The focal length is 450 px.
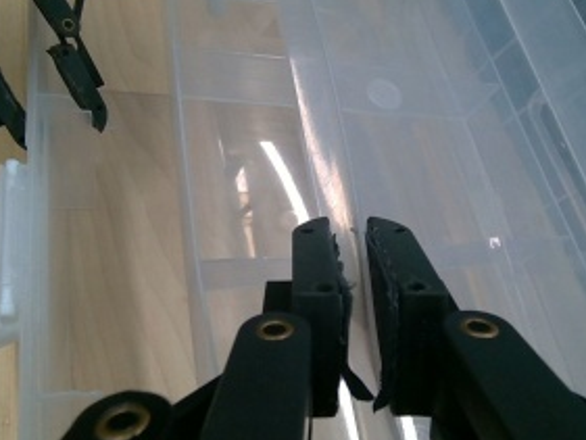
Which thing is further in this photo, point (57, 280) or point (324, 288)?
point (57, 280)

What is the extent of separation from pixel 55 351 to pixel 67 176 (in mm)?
106

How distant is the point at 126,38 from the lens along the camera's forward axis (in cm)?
34.8

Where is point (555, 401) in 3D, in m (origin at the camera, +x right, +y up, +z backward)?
(0.031, -0.022, -0.052)

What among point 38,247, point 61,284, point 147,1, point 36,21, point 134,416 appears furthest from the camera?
point 147,1

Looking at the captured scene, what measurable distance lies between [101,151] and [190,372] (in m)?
0.153

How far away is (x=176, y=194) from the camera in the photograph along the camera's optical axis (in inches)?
11.93

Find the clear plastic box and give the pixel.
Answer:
[286, 182]

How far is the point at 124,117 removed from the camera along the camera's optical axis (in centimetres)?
31.6

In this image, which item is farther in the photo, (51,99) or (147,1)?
(147,1)

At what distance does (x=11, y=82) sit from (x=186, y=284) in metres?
0.177

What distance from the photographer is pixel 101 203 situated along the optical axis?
284mm

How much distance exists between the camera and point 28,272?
0.161 meters

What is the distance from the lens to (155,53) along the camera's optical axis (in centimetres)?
35.1

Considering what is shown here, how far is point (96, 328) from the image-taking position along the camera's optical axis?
9.91 inches

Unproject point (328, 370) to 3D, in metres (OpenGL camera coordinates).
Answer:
(0.006, -0.026, -0.077)

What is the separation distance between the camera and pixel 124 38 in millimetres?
348

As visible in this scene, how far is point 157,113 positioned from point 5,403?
0.200 m
